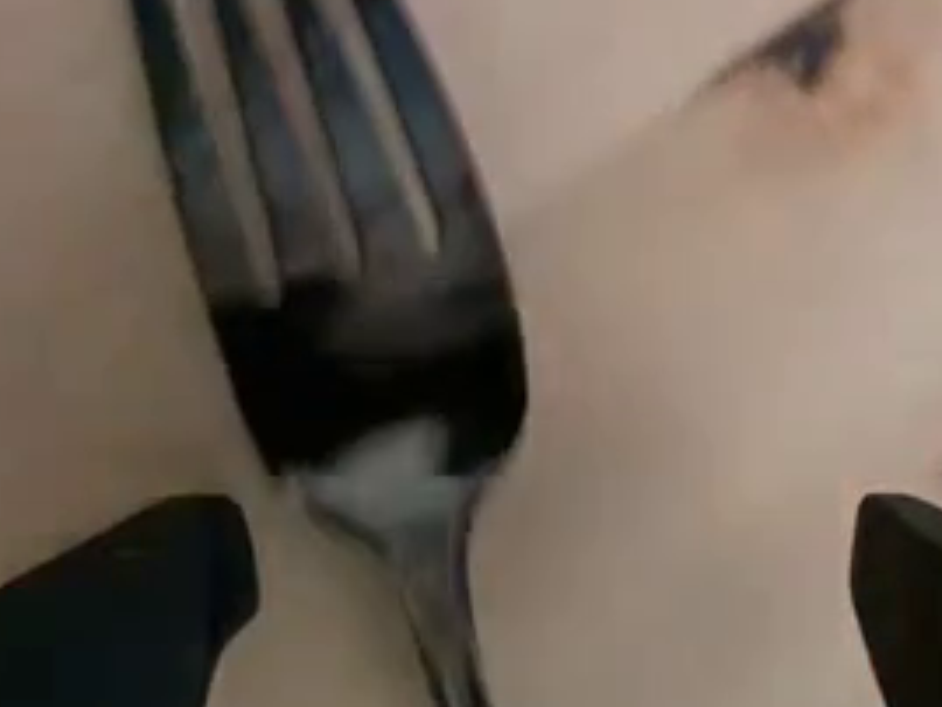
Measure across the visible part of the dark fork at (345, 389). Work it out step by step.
True span ≈ 2.4 cm
Edge pixels: (244, 421), (524, 333)
Apparent span = sqrt((524 - 244)^2 + (421 - 333)^2) = 294 px
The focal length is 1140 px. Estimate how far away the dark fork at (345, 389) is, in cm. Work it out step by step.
Depth = focal length * true span / apparent span = 1140 * 2.4 / 294 = 9.3 cm
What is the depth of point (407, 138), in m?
0.091
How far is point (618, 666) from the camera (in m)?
0.099
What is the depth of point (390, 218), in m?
0.090
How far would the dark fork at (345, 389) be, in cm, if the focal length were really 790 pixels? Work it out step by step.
Depth = focal length * true span / apparent span = 790 * 2.4 / 294 = 6.4 cm
